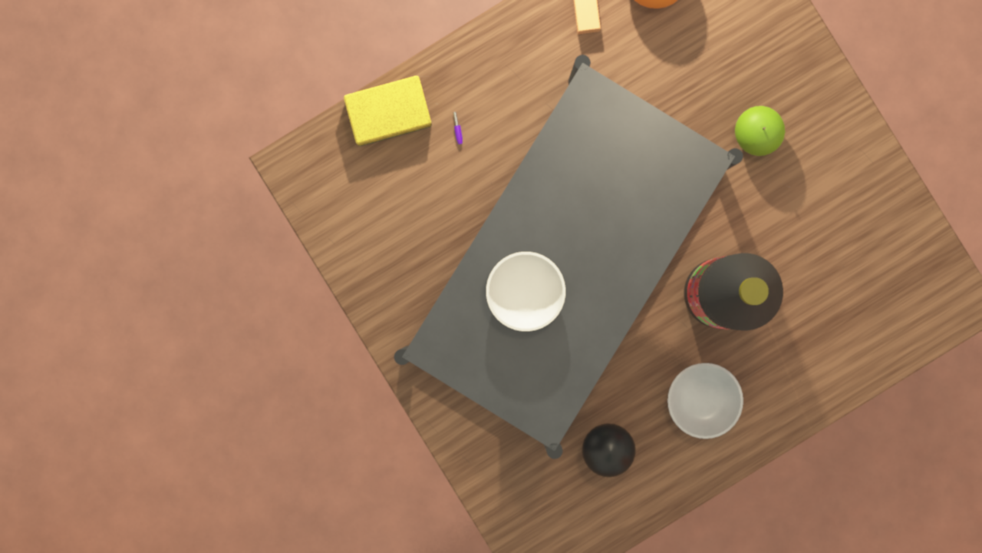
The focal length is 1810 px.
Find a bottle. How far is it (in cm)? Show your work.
Pixel: (734, 292)
Endpoints: (733, 254), (733, 329)
Apparent span = 329 − 254 = 75 px
Real span ≈ 8.4 cm
Depth = focal length × real span ÷ apparent span = 1810 × 8.4 ÷ 75 = 202.7 cm
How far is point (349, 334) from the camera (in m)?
3.052
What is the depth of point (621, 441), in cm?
221.4
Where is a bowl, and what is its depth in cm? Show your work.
Pixel: (525, 291)
Endpoints: (486, 291), (565, 291)
Apparent span = 565 − 486 = 79 px
Real span ≈ 9.0 cm
Depth = focal length × real span ÷ apparent span = 1810 × 9.0 ÷ 79 = 206.2 cm
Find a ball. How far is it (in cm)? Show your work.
Pixel: (608, 450)
Endpoints: (589, 469), (627, 431)
Apparent span = √((627 − 589)² + (469 − 431)²) = 54 px
Real span ≈ 6.5 cm
Depth = focal length × real span ÷ apparent span = 1810 × 6.5 ÷ 54 = 217.9 cm
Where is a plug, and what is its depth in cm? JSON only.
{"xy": [457, 130], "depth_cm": 227.3}
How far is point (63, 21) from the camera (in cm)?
306.1
